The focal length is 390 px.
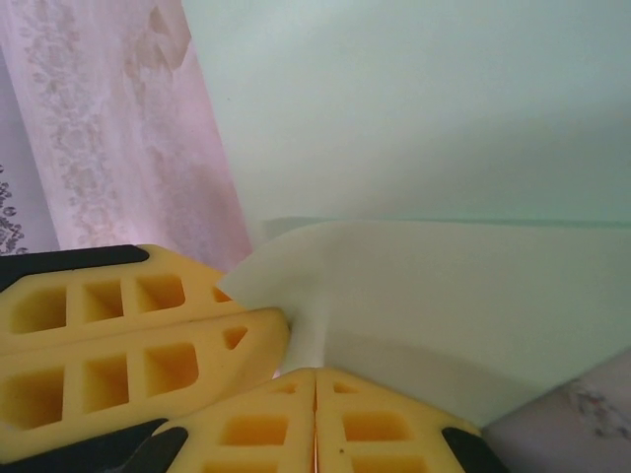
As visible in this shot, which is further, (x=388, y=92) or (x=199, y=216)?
(x=199, y=216)

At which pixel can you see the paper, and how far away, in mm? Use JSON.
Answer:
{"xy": [414, 118], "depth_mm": 59}

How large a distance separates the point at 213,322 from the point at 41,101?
35.2cm

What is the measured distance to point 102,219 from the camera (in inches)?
9.96

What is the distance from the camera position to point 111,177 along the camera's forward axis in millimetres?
207

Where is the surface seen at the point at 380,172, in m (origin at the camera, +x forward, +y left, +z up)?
(0.066, -0.011, 0.011)

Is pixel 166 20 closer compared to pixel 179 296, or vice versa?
pixel 179 296

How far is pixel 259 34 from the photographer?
0.083 m

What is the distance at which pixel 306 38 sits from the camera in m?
0.073

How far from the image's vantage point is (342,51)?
6.7 centimetres

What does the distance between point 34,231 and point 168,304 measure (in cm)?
57.0

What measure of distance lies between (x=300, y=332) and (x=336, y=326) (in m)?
0.012

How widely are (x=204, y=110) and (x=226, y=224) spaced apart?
33 millimetres

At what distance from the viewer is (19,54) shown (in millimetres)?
360

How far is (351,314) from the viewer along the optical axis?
78mm

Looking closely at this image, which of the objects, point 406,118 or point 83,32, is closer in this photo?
point 406,118

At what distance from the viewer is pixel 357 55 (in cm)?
6.5

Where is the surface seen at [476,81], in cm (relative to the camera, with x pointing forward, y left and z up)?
(5.1, -2.1, 2.1)
